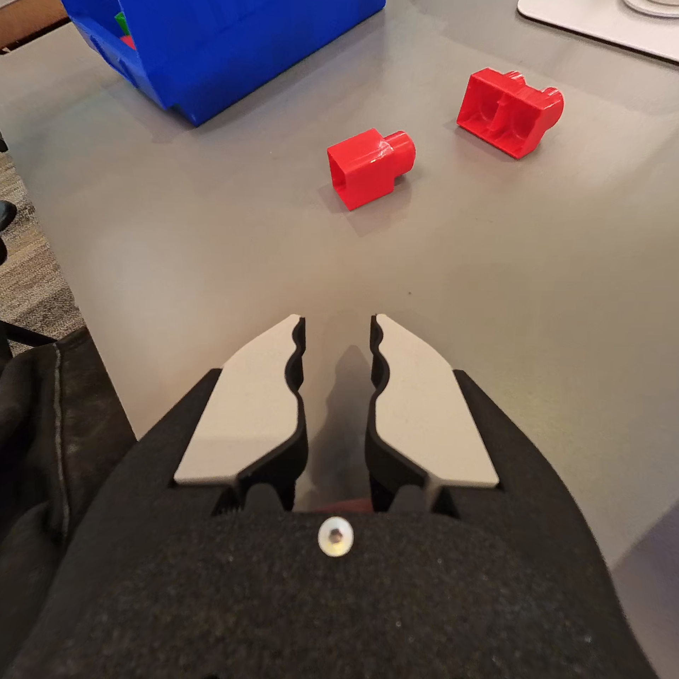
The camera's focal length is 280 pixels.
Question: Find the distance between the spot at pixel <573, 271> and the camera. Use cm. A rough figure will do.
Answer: 17 cm

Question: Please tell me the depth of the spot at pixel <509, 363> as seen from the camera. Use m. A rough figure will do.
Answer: 0.16 m

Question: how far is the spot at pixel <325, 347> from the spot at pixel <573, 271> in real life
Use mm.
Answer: 158 mm

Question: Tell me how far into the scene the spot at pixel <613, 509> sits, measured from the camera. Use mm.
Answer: 127 mm

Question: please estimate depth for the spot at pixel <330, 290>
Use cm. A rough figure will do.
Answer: 19 cm

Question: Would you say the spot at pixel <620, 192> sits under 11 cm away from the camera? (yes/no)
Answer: no

